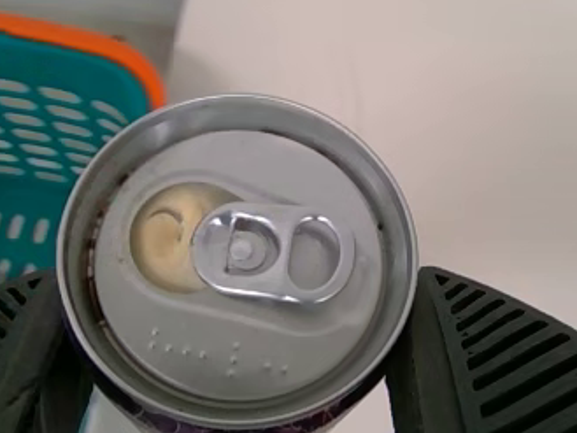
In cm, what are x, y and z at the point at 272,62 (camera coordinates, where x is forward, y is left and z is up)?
(43.6, 1.0, 9.8)

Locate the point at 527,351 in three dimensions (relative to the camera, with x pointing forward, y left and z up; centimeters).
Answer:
(9.7, -3.4, -1.9)

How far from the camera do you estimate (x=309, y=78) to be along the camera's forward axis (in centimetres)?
43.3

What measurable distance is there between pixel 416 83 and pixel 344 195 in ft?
1.110

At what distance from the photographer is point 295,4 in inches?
17.82

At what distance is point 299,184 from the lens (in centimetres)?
11.7

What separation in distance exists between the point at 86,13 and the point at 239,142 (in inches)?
20.57

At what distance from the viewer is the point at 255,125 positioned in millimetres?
122

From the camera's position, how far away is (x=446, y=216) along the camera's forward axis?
1.330ft

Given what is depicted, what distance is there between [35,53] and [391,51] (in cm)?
21.8

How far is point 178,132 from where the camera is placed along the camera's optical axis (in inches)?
4.71

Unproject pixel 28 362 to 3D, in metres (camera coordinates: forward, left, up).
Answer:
(0.098, 0.037, -0.021)

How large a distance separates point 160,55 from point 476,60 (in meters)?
0.273

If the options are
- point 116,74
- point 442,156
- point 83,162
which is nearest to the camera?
point 116,74

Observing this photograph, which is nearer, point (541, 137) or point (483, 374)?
point (483, 374)

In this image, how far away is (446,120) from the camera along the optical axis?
0.429 metres

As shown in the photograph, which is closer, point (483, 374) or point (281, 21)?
point (483, 374)

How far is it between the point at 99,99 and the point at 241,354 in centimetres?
34.0

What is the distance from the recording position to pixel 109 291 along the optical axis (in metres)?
0.106

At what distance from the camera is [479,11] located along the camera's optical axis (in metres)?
0.460

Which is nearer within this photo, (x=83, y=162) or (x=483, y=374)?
(x=483, y=374)

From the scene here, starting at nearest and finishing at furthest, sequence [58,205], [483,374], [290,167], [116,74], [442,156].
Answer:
[483,374]
[290,167]
[116,74]
[442,156]
[58,205]

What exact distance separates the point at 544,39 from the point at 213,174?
401 mm
